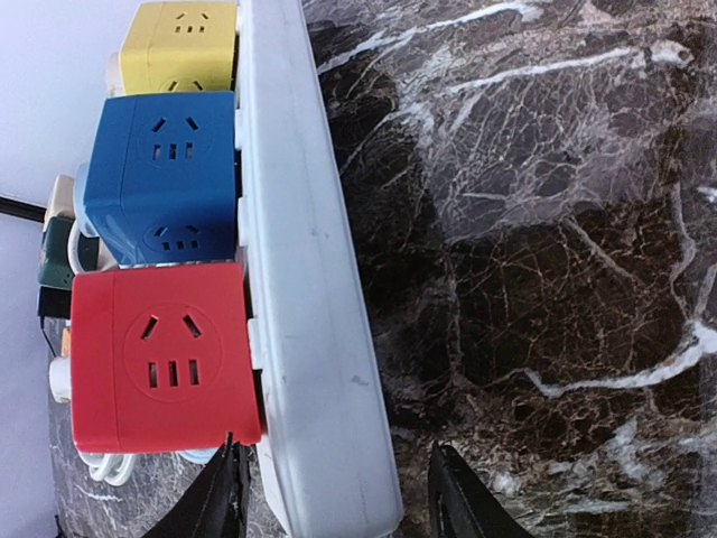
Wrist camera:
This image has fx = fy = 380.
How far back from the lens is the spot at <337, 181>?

121 mm.

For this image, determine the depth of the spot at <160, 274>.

113 mm.

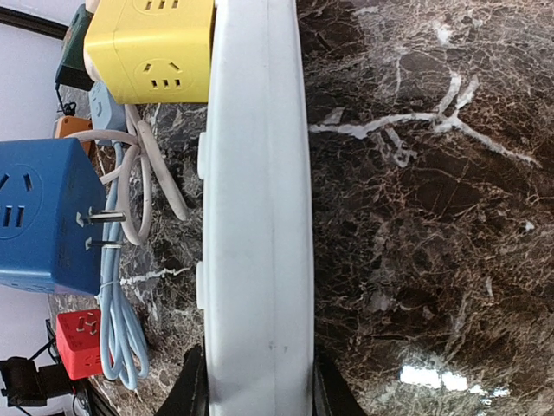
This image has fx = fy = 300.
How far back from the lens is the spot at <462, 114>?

110 mm.

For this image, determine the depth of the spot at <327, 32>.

151 mm.

